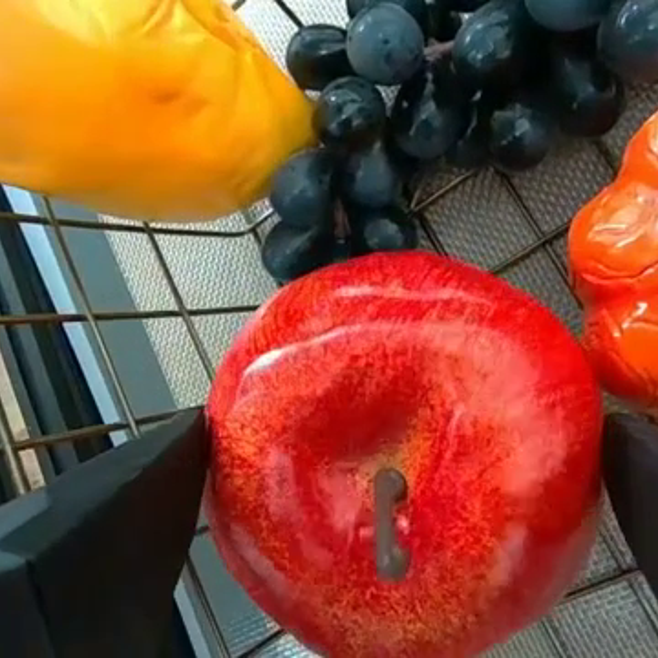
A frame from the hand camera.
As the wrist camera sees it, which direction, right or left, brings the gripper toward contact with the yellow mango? Left
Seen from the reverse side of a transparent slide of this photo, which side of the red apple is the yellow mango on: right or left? Right
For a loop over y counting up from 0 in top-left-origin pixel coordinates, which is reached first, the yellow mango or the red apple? The yellow mango
